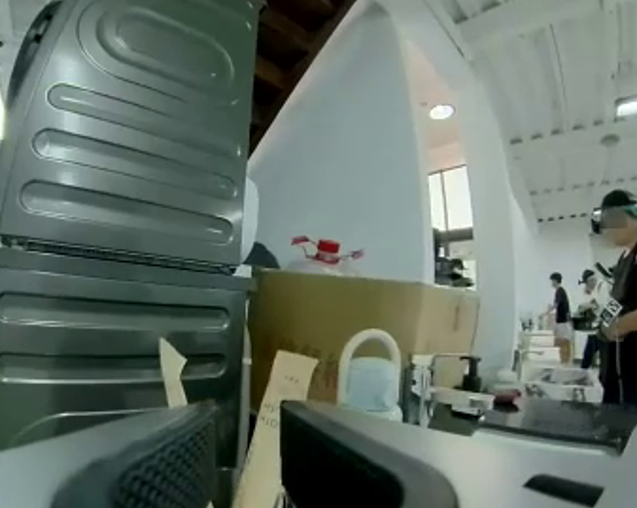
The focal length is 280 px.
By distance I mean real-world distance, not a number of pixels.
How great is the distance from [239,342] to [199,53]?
25.85 inches

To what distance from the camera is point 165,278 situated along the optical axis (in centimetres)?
45.5

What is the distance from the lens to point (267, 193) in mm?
1947

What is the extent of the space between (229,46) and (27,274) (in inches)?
26.56

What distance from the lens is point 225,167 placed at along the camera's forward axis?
572 mm

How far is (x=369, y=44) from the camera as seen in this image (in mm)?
1506

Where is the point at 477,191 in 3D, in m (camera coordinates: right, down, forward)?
(1.081, -0.419, 1.892)

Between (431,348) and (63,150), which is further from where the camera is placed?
(431,348)

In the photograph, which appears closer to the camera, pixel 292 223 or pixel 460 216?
pixel 292 223

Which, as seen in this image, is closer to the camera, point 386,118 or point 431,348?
point 431,348

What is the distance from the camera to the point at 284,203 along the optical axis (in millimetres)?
1810

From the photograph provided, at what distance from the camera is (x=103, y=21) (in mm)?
378

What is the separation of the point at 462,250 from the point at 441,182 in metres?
1.43

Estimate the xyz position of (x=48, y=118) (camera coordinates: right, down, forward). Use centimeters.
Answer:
(-42.7, -23.9, 31.6)

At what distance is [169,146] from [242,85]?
0.27 metres

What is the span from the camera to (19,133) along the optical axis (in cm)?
28.2

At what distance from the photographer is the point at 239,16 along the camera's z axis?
2.090 ft
